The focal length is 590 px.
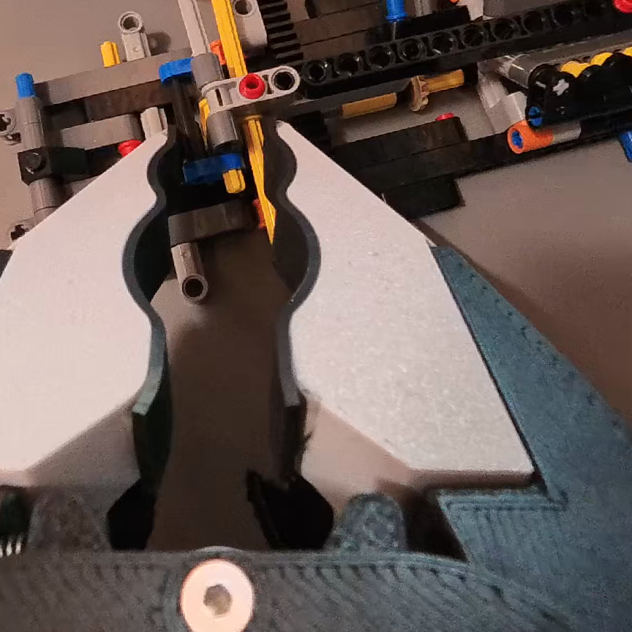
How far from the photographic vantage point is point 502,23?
0.495 ft

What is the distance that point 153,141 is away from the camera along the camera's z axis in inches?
4.52

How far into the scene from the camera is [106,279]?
0.085 meters

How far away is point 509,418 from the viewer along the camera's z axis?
0.077 meters

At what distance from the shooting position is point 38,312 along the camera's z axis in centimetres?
7.9

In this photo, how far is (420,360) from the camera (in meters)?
0.081

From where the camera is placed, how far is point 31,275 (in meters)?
0.084

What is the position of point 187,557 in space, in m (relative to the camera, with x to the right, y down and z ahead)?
(-0.012, 0.020, 0.057)

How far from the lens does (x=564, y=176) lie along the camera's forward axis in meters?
0.176

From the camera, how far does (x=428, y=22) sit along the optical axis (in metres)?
0.158

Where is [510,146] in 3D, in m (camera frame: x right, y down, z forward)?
(0.052, -0.048, 0.165)
